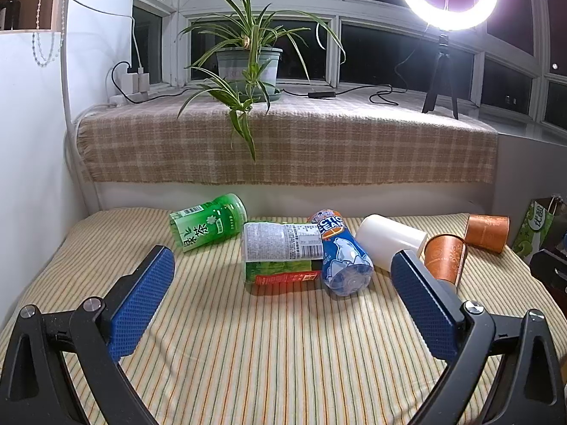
**If a sideways scanning beam hits the green cup near (221, 218) after the white cup near (382, 237), is it travelling toward the right or left? Format: JSON**
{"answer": "left"}

**In a photo editor, should I drag the green cup near (221, 218) left or right to bring it horizontally closer to the white cup near (382, 237)? Format: JSON**
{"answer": "right"}

